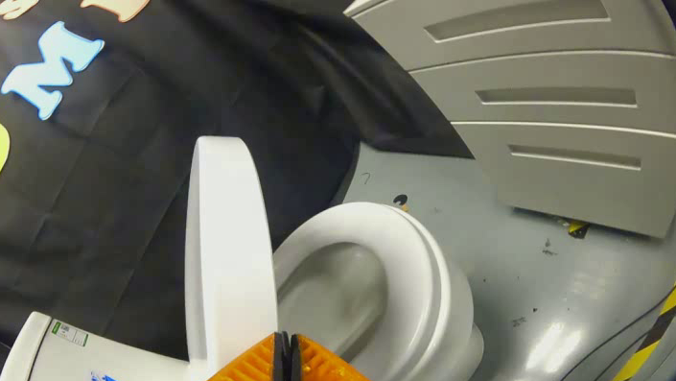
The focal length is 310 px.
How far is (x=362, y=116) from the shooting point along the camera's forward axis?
1127mm

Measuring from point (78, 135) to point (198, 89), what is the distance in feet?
1.484

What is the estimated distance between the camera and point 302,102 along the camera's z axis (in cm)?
114.0

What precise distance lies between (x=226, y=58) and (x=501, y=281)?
1.128 metres

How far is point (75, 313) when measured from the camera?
0.699 meters

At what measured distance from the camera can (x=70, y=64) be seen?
71.6 cm

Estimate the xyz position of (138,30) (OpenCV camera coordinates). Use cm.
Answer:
(-68.4, -68.6, 82.4)

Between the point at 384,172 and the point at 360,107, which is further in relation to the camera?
the point at 360,107

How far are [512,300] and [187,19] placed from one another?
1365mm

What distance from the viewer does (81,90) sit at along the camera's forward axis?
747mm

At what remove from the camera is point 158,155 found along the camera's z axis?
88.5 cm

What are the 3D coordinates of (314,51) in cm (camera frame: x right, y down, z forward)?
(-6.7, -58.4, 104.6)

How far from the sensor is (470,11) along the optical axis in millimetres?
248

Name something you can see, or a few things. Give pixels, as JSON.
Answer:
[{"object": "raised toilet lid", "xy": [227, 250]}]

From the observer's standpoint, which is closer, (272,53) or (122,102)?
(122,102)

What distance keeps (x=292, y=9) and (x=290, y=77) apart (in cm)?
30.7

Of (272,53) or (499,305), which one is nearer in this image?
(499,305)

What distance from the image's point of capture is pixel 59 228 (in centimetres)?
71.2
